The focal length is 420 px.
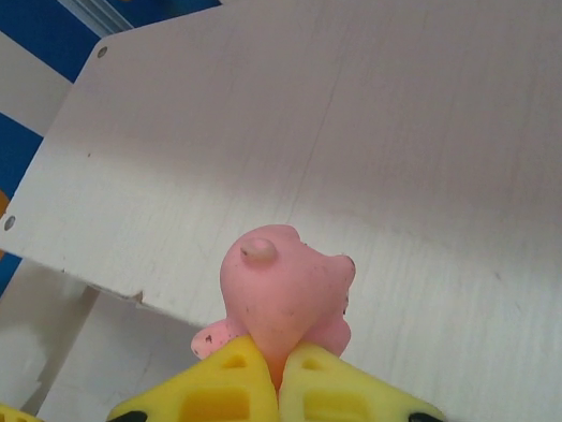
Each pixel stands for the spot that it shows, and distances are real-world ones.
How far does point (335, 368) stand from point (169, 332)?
61.9cm

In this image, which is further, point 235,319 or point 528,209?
point 528,209

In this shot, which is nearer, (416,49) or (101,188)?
(416,49)

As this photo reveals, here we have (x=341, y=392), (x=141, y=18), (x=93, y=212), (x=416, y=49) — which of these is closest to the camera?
(x=341, y=392)

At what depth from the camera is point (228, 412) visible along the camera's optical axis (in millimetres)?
73

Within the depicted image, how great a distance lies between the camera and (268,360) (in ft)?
0.271

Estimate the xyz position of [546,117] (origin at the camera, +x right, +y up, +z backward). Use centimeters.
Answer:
(8.8, 3.1, -14.0)

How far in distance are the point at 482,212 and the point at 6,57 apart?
2.438 feet

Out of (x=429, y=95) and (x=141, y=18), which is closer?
(x=429, y=95)

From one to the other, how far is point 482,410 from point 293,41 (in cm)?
19.0

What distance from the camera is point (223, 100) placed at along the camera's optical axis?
0.778 ft

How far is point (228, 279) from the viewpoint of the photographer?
0.093 metres

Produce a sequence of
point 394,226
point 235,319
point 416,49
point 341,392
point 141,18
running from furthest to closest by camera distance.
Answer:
point 141,18
point 416,49
point 394,226
point 235,319
point 341,392

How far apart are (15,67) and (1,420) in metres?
0.569

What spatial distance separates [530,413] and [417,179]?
0.080 meters

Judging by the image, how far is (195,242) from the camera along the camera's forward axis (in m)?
0.200

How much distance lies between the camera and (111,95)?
311mm

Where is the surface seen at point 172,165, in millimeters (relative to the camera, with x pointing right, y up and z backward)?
(-61, 25, -236)

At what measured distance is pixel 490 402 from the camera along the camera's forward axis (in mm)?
114

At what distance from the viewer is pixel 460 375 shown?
121 mm

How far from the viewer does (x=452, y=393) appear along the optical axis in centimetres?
12.0

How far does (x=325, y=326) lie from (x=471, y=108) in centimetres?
10.4

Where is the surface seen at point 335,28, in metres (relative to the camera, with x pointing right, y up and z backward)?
(0.027, 0.092, -0.214)
